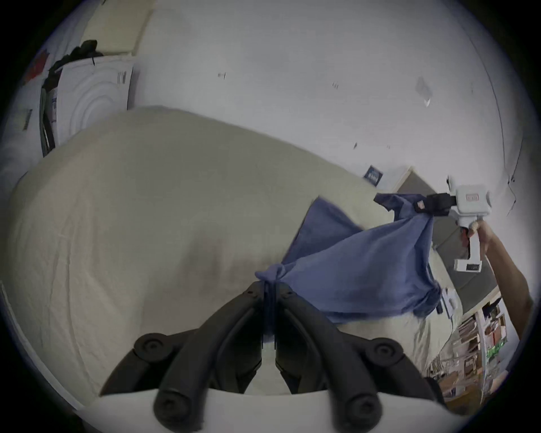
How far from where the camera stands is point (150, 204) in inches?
9.13

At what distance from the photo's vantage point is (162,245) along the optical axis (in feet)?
0.643

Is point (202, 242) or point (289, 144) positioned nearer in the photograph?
point (202, 242)

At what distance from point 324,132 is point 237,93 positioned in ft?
1.936

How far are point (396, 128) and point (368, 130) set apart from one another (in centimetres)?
27.0

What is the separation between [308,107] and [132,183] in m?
0.962

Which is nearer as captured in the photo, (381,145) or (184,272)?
(184,272)

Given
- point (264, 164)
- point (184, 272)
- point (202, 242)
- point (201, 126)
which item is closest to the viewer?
point (184, 272)

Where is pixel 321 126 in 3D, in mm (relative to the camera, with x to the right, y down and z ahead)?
(325, -580, 880)

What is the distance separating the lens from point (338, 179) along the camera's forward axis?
2.453ft

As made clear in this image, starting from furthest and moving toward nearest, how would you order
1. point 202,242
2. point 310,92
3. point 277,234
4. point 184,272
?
1. point 310,92
2. point 277,234
3. point 202,242
4. point 184,272

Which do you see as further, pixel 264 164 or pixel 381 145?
pixel 381 145

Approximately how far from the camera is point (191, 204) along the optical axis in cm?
27.2

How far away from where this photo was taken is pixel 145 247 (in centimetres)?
18.0

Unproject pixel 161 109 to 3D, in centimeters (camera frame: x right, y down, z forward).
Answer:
(-65.9, -64.6, 66.4)

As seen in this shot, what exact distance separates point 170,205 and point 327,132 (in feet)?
3.303

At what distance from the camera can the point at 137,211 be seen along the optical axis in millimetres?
211

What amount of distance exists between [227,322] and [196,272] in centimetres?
15.5

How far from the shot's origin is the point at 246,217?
1.000 ft

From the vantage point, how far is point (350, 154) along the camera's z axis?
1.002 m

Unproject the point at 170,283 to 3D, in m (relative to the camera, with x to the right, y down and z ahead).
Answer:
(-0.128, 0.085, 0.167)

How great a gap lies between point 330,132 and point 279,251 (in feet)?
3.134

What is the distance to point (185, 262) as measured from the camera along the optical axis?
7.68 inches
